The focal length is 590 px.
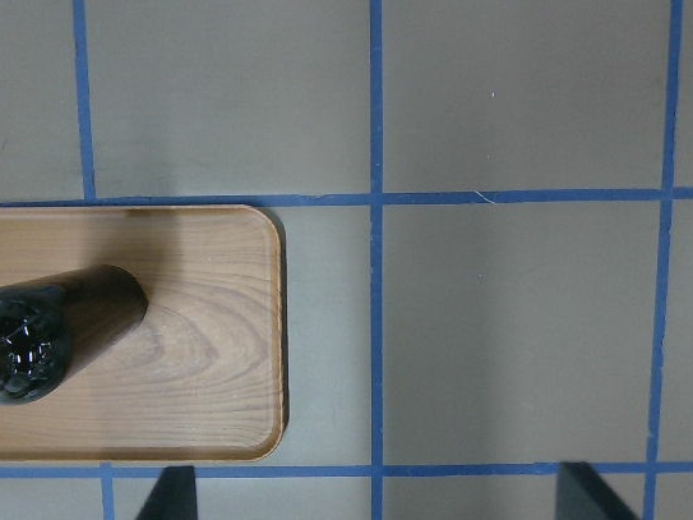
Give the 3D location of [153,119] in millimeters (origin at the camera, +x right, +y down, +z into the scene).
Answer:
(-161, -117, 489)

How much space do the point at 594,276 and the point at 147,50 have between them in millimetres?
420

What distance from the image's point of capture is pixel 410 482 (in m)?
0.528

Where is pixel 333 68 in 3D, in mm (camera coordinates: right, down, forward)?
(-11, -158, 487)

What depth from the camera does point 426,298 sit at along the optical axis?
1.671 ft

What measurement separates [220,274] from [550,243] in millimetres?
282

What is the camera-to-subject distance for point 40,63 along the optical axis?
482 millimetres

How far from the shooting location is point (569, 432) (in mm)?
525

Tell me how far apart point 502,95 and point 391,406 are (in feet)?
0.921

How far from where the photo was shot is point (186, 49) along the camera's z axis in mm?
483

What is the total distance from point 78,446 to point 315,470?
0.213 meters

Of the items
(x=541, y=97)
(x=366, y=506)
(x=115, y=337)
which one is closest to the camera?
(x=115, y=337)

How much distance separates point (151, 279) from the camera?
50.3 cm

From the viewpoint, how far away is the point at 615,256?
507mm

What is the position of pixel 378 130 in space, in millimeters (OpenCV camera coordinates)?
(26, -107, 493)

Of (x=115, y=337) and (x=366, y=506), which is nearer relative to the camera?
(x=115, y=337)

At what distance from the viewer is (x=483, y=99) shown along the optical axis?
1.613 ft

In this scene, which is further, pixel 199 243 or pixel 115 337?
pixel 199 243

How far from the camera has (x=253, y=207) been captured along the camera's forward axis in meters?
0.496

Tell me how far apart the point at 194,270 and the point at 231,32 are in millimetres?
199

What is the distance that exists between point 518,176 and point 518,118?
48 millimetres

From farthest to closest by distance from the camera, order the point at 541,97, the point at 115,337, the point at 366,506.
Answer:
1. the point at 366,506
2. the point at 541,97
3. the point at 115,337
